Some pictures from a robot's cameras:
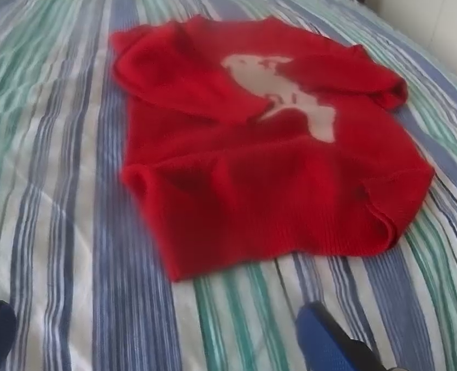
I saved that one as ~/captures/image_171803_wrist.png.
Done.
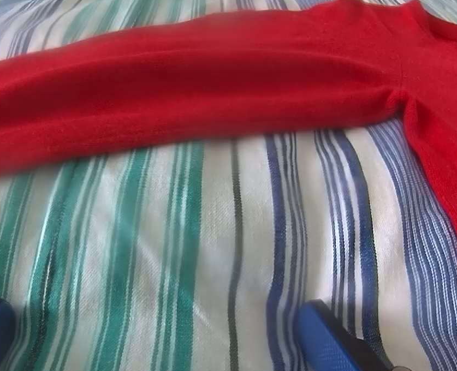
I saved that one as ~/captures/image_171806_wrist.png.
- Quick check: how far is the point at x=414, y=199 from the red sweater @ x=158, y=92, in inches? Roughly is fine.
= 5
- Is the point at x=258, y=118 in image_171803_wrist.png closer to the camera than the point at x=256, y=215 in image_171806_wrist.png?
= no
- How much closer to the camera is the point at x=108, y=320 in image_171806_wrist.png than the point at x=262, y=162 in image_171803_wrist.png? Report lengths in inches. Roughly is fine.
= 8
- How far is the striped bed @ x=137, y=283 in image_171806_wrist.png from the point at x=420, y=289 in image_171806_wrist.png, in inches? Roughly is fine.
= 4
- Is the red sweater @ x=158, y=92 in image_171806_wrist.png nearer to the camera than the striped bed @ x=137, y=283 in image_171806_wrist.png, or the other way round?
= striped bed
